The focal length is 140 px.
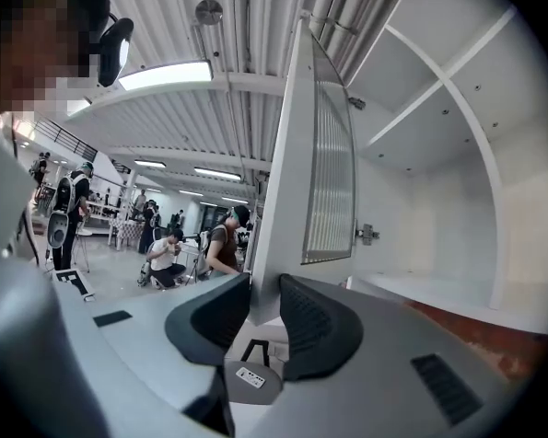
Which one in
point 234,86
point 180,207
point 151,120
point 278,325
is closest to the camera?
point 278,325

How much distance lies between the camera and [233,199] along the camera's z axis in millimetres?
4272

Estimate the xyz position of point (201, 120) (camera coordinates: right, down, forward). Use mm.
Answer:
(-1243, -1701, 1891)

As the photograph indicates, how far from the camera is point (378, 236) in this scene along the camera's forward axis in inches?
12.25

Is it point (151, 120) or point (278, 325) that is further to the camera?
point (151, 120)

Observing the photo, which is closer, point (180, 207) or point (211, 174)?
point (211, 174)

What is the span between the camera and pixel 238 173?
3.634 metres

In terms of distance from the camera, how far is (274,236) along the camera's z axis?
0.102 m

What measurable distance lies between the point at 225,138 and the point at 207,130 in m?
0.379

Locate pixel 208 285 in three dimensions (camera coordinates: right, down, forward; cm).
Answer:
(-3.7, 3.9, 7.2)

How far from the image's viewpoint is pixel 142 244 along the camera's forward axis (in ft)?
10.573

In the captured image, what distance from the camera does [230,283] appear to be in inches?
3.10

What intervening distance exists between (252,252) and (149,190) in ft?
15.338

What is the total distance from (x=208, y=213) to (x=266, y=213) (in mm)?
4652

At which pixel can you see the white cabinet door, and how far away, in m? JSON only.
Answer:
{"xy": [294, 162], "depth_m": 0.111}

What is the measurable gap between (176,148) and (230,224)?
129.81 inches

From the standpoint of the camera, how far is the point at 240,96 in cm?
139.4

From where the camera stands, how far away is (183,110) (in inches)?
65.08
